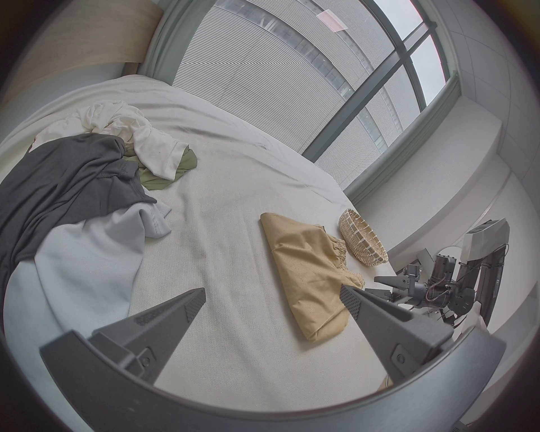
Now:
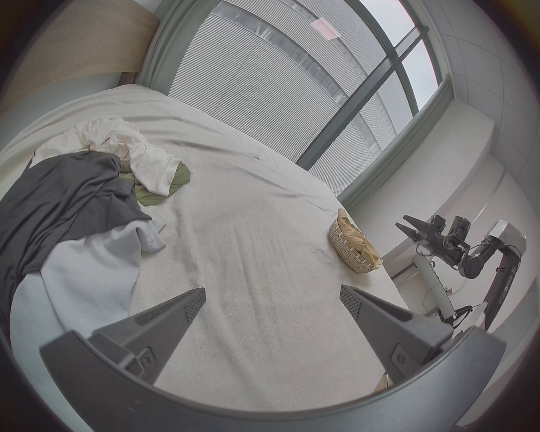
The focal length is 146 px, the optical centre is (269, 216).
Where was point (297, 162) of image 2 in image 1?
[303, 154]
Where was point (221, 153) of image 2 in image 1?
[228, 141]
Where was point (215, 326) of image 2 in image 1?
[224, 318]
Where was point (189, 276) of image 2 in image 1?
[197, 263]
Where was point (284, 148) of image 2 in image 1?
[289, 140]
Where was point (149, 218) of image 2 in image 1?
[154, 201]
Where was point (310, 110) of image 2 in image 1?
[318, 101]
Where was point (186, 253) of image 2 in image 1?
[194, 240]
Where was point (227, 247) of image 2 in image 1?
[236, 235]
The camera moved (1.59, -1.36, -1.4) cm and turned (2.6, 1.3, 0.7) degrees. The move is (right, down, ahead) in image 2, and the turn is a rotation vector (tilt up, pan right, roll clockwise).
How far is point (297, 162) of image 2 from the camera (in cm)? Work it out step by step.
In image 1: (303, 154)
Lens distortion: small
Corrected for the turn = (303, 154) rotated by (-2.6, -1.3, -0.7) degrees = (298, 162)
Disparity in x = 298 - 297 = 1 px, too small to triangulate
Estimated depth: about 146.7 cm
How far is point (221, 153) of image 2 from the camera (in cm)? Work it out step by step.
In image 1: (228, 141)
Lens distortion: too large to triangulate
Estimated depth: about 50.0 cm
